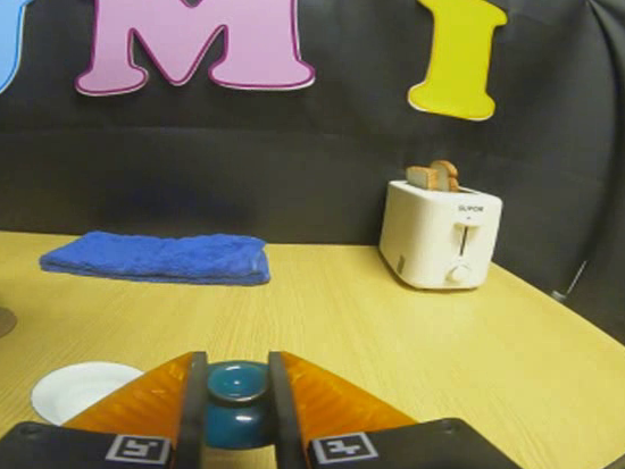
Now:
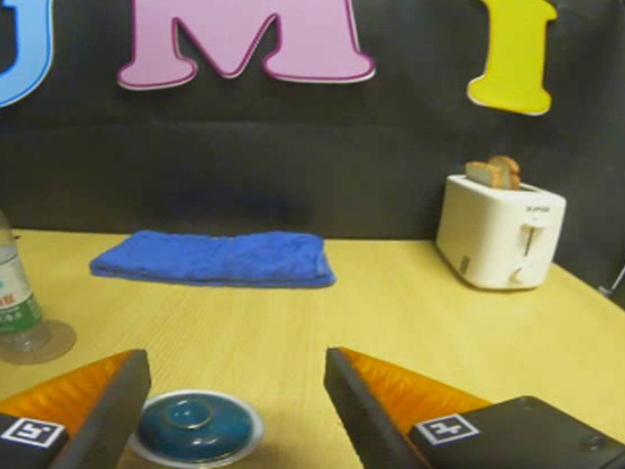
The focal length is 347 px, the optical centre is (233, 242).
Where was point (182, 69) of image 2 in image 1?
[134, 77]
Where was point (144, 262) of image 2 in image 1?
[90, 258]
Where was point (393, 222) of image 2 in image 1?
[335, 225]
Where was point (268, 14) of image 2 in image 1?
[217, 25]
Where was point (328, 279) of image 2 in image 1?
[263, 277]
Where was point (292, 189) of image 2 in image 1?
[233, 192]
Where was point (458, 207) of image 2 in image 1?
[396, 210]
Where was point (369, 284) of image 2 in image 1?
[304, 282]
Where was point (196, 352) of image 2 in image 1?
[122, 341]
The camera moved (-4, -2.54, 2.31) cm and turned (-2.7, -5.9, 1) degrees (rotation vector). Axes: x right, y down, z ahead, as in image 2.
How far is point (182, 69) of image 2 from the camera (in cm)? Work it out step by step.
Match in image 1: (134, 77)
Lens distortion: too large to triangulate
Depth by eye ≈ 45.4 cm
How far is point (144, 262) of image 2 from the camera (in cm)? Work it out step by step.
Match in image 1: (90, 258)
Lens distortion: too large to triangulate
Depth by eye ≈ 51.1 cm
